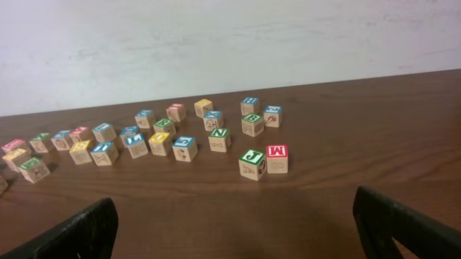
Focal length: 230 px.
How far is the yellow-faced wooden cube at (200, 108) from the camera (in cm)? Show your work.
Real size ≈ 4.2 cm
Opposite edges: (195, 113), (210, 101)
Apparent size = √((210 − 195)² + (113 − 101)²) = 19 px
Distance = focal length × real size ÷ apparent size = 230 × 4.2 ÷ 19 = 50.8 cm
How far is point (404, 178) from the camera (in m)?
0.30
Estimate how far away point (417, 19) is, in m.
0.51
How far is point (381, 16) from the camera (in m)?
0.51
